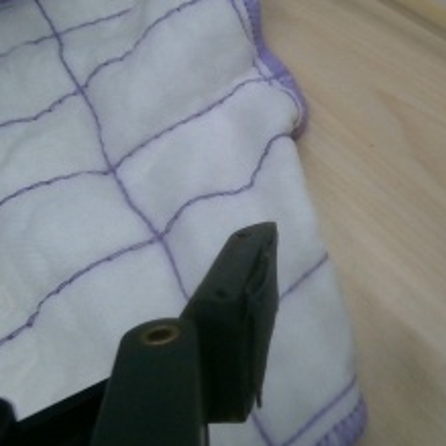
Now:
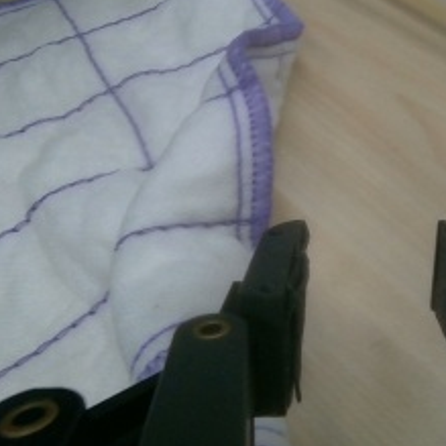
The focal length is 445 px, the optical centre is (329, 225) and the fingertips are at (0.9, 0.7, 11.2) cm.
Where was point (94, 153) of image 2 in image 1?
[56, 155]
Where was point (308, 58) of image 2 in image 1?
[288, 54]
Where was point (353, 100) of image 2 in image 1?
[332, 97]
